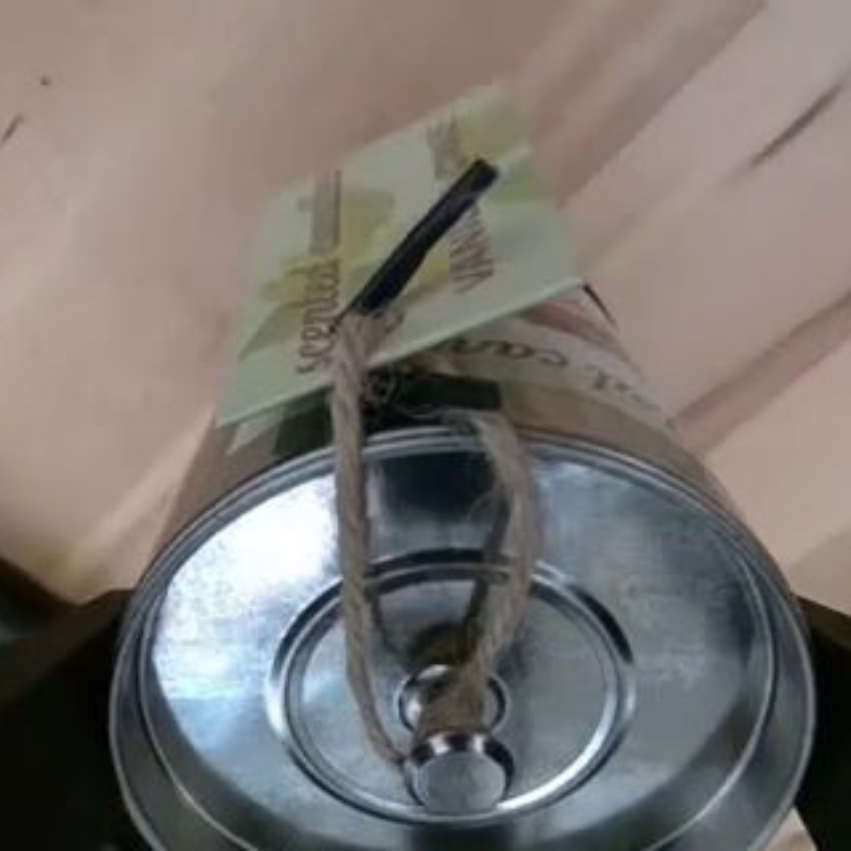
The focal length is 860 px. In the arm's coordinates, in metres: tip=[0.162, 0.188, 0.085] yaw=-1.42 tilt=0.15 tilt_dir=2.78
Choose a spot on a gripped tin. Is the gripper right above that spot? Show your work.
Gripped tin: at (650, 690)
Spot straight below the gripper: (451, 637)
Gap right in the picture ≈ 0.020 m
Gap up in the picture ≈ 0.006 m, ignoring height (the point only appears below the landing spot because of the viewpoint)
Picture right, in the arm's axes = (cos(yaw), sin(yaw)) = (cos(-1.42), sin(-1.42)) = (0.150, -0.989)
Picture up, in the arm's axes = (-sin(yaw), cos(yaw)) = (0.989, 0.150)
Move = gap right × picture right + gap up × picture up = 0.020 × (0.150, -0.989) + 0.006 × (0.989, 0.150) = (0.009, -0.019) m
Goal = tip + move = (0.162, 0.188) + (0.009, -0.019) = (0.171, 0.169) m
Length of the move = √(0.009² + (-0.019)²) = 0.021 m
Lined up (within 0.02 m)? 0.021 ≥ 0.02, so no
